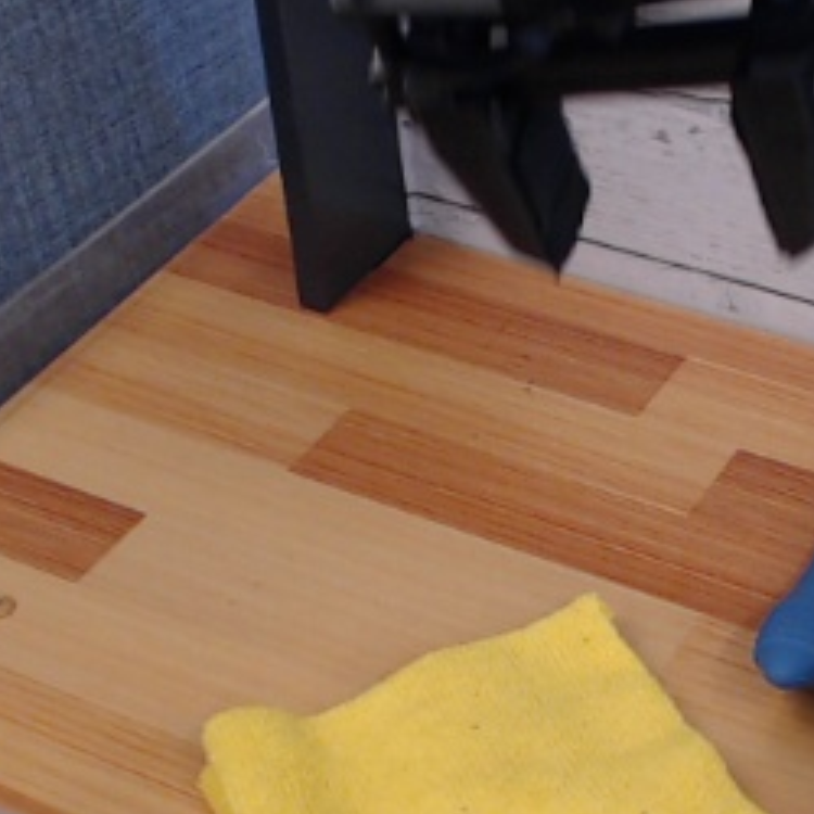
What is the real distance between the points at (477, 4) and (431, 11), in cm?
1.0
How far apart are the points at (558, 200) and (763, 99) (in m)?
0.07
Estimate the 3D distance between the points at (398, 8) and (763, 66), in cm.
7.0
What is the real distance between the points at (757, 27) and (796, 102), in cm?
1.5
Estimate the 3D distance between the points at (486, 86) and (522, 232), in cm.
3.4
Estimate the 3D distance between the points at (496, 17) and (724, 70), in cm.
4.3
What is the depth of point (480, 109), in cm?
37.6
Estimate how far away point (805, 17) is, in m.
0.35
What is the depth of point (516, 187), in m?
0.39
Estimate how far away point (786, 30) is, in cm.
35.2
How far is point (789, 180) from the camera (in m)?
0.37
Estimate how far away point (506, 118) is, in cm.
38.7
